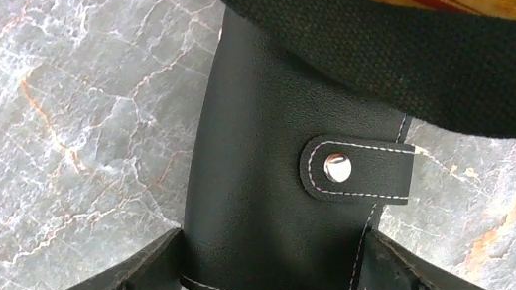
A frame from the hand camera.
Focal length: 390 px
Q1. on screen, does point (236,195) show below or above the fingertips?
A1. above

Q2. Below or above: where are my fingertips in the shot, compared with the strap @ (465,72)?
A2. below

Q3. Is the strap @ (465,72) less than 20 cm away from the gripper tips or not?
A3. yep

